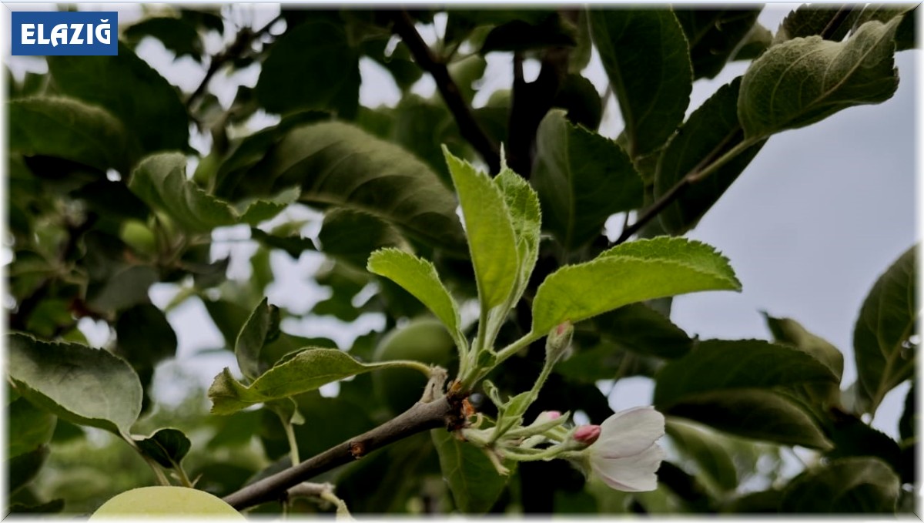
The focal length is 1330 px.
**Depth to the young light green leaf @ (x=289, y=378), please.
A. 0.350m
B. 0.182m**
A

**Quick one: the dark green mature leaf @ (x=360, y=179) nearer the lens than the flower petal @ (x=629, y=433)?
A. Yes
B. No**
B

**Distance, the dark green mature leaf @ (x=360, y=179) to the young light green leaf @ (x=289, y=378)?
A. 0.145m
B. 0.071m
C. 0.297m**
A

